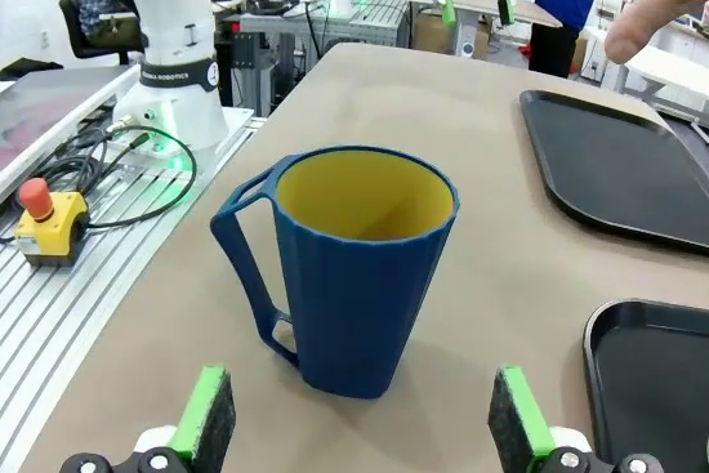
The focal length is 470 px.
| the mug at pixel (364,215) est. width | 10.0 cm |
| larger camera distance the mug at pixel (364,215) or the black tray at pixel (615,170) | The black tray |
